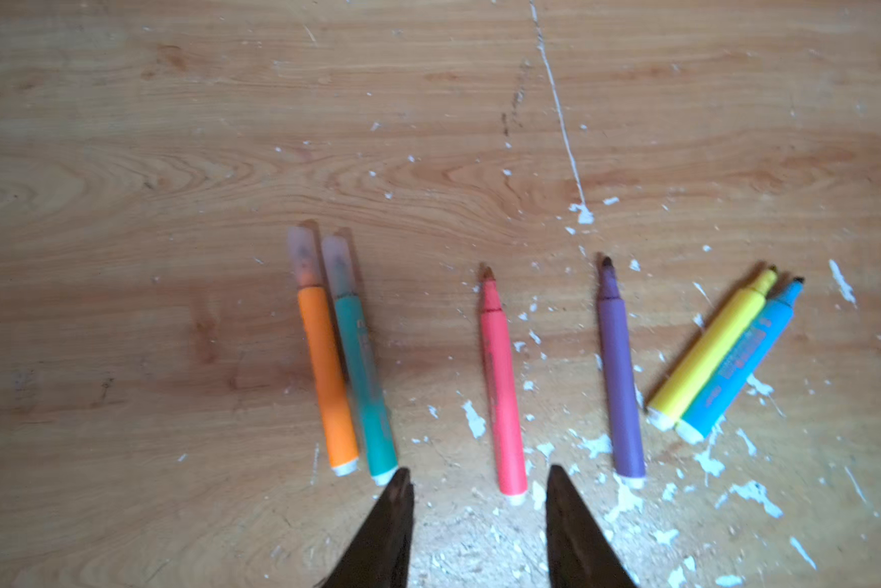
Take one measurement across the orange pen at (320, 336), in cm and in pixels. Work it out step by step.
Physical size ≈ 13.6 cm
Edges: (299, 226), (347, 473)
Apparent size = sqrt((347 - 299)^2 + (473 - 226)^2) = 252 px
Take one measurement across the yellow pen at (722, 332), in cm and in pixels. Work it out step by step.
Physical size ≈ 12.2 cm
Edges: (653, 425), (772, 266)
Apparent size = sqrt((772 - 653)^2 + (425 - 266)^2) = 199 px
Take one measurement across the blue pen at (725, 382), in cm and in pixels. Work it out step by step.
Physical size ≈ 12.2 cm
Edges: (684, 439), (803, 279)
Apparent size = sqrt((803 - 684)^2 + (439 - 279)^2) = 199 px
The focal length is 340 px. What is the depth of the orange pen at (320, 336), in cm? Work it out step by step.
Distance from the camera = focal length * physical size / apparent size = 340 * 13.6 / 252 = 18.3 cm
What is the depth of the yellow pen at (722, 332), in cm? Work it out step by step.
Distance from the camera = focal length * physical size / apparent size = 340 * 12.2 / 199 = 20.8 cm
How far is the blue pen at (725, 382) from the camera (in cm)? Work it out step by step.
Distance from the camera = focal length * physical size / apparent size = 340 * 12.2 / 199 = 20.8 cm
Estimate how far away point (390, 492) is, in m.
0.082
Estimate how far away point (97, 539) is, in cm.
18.4
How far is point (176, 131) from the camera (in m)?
0.224
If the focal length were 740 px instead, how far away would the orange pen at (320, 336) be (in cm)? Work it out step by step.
Distance from the camera = focal length * physical size / apparent size = 740 * 13.6 / 252 = 39.9 cm
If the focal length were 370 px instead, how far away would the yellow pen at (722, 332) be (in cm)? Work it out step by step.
Distance from the camera = focal length * physical size / apparent size = 370 * 12.2 / 199 = 22.7 cm
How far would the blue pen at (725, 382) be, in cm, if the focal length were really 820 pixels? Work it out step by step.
Distance from the camera = focal length * physical size / apparent size = 820 * 12.2 / 199 = 50.3 cm
